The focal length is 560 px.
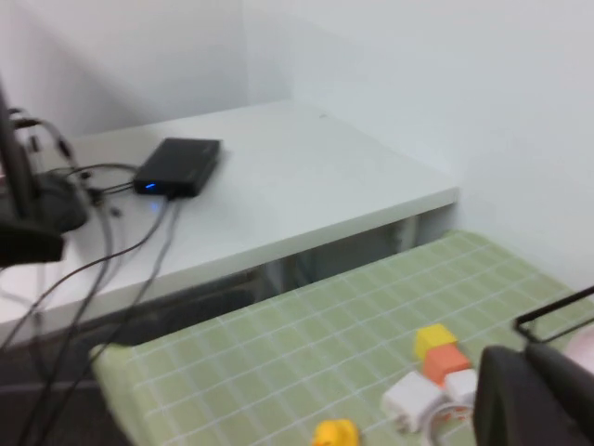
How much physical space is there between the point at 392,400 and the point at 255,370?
0.16 m

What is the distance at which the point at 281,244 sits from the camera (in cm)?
89.4

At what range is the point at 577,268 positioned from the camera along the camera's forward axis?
819 mm

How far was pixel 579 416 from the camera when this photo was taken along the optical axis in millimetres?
92

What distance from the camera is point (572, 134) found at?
0.78 metres

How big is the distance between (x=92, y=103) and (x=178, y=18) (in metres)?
0.31

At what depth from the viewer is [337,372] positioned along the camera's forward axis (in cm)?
63.8

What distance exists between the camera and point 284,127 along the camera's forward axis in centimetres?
126.7

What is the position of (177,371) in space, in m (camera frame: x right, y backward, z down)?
(-0.136, -0.654, 0.157)

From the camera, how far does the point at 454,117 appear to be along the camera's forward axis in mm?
980

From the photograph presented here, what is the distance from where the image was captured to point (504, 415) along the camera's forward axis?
0.10m

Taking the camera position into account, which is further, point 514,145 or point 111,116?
point 111,116

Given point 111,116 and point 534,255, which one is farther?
point 111,116

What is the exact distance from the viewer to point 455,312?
2.315 ft

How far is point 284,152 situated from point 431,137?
0.29 metres

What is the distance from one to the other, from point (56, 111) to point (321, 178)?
0.78 meters

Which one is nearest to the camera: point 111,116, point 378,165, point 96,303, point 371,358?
point 371,358

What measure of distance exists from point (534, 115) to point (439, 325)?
37.5 centimetres

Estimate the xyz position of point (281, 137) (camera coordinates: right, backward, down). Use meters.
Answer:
(-0.029, -1.227, -0.214)

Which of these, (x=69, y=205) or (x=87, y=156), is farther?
(x=87, y=156)

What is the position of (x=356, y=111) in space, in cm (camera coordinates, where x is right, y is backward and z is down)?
(13.6, -124.2, -27.2)

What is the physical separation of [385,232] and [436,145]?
19.3 centimetres

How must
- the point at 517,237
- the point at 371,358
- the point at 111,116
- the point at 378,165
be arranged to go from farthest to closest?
the point at 111,116
the point at 378,165
the point at 517,237
the point at 371,358
